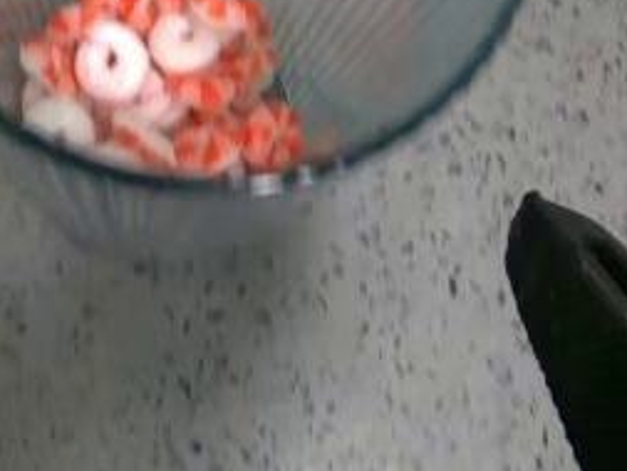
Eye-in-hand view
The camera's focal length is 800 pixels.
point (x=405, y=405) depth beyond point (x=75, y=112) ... 0.039 metres
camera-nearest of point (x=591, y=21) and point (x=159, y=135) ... point (x=159, y=135)
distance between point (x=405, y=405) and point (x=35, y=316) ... 0.091 metres
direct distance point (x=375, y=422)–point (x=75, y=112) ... 0.102 metres
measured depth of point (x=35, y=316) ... 0.184 metres
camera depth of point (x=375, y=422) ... 0.199 metres
